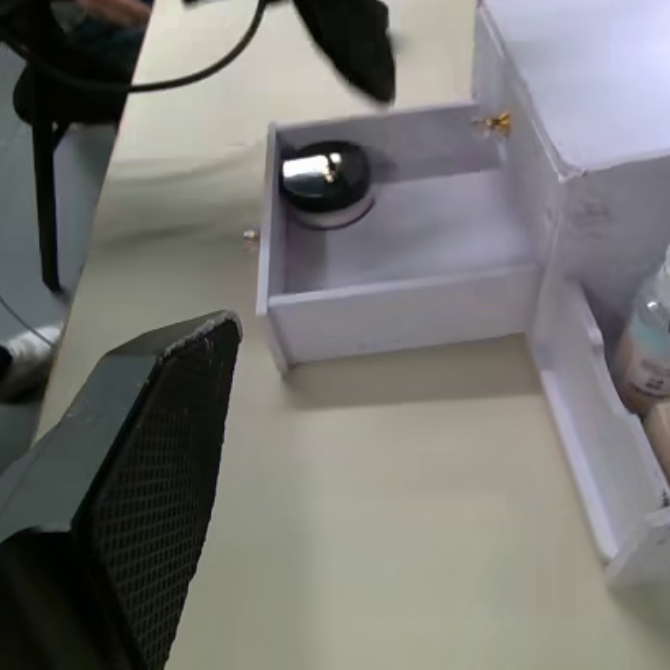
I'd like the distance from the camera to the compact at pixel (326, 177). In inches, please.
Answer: 14.6 in
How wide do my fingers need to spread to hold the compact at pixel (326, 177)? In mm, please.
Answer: 51 mm
